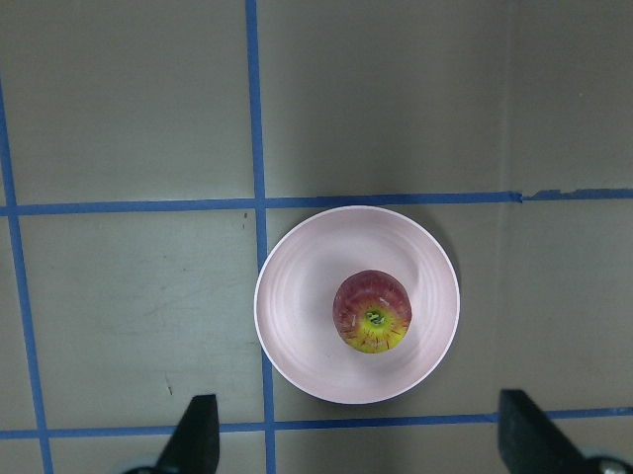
If the arm's fingers were set just wide enough for the apple, would they be too wide for the plate at [339, 242]?
no
Is the arm more likely to bump nearby things while moving the apple than while moving the plate at [339, 242]?
no
